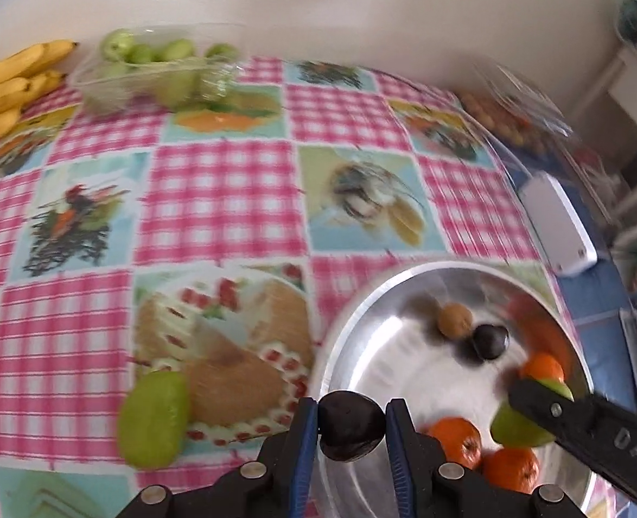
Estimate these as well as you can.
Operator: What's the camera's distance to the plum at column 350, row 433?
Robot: 4.1in
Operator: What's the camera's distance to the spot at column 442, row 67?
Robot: 16.6in
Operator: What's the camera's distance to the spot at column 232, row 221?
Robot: 9.3in
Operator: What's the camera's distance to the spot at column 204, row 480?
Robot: 5.7in
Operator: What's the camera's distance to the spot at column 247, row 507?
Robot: 2.2in
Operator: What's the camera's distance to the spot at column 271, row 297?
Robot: 8.3in
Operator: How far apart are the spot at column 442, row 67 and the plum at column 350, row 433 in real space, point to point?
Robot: 20.0in
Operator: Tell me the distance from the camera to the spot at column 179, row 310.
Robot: 7.6in
